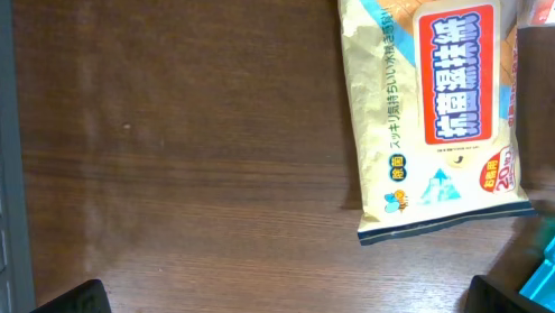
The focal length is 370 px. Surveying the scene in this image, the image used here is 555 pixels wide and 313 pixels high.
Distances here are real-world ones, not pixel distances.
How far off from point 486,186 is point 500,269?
0.331 feet

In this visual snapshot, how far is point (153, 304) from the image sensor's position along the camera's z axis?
0.994ft

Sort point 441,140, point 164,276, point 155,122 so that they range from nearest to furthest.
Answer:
point 441,140, point 155,122, point 164,276

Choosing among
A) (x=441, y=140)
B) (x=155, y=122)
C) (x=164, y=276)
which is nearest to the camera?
(x=441, y=140)

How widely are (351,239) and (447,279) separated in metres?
0.095

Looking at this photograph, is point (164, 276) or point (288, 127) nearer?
point (288, 127)

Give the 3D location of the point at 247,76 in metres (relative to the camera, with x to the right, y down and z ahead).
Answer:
(-0.022, -0.058, 0.268)

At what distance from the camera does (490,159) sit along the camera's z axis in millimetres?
248

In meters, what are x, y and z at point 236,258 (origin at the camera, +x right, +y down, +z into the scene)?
(-0.034, 0.084, 0.296)

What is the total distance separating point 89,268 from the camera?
0.295m

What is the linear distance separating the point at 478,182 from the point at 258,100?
17.0cm

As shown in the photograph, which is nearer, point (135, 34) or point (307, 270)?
point (135, 34)

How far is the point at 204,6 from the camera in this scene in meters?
0.258

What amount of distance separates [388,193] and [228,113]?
0.433 feet

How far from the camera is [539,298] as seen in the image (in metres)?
0.281

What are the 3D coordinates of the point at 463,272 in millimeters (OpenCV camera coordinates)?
(161, 100, 304)

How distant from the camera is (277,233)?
0.293 meters

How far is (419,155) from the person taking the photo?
0.840 ft

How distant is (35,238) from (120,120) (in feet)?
0.390

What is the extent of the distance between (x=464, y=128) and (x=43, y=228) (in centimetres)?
32.3

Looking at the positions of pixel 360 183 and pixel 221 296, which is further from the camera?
pixel 221 296

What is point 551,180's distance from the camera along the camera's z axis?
0.289 meters

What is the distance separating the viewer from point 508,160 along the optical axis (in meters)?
0.249
